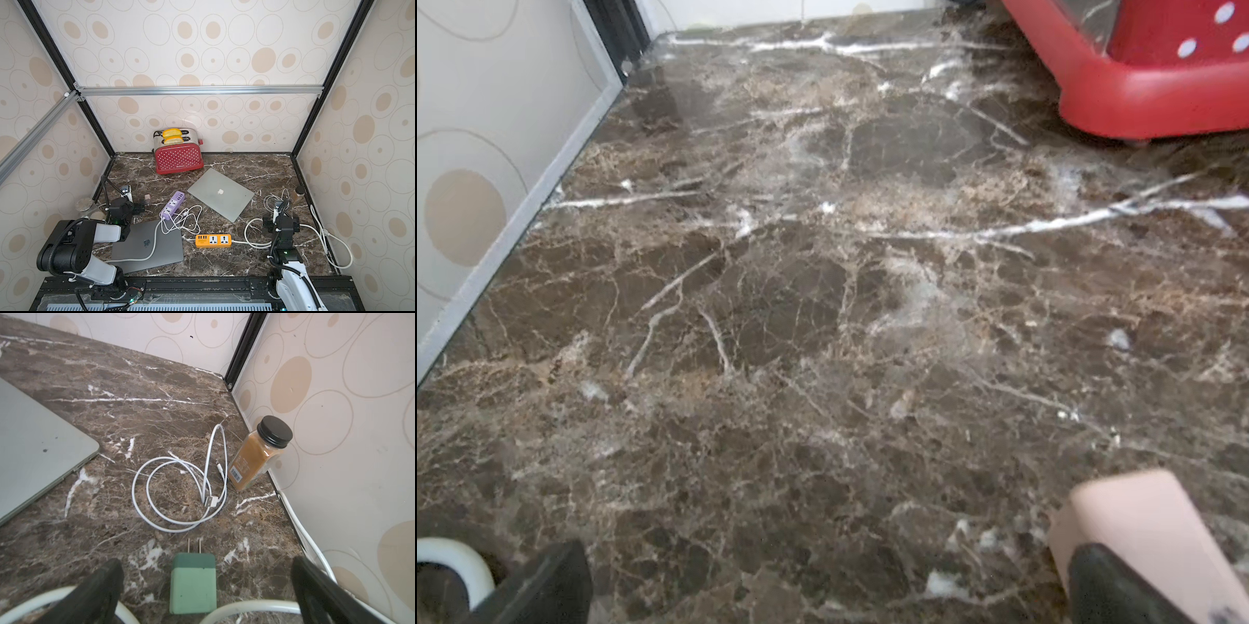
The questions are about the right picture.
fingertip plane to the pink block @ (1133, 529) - 1.5 cm
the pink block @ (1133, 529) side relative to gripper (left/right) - right
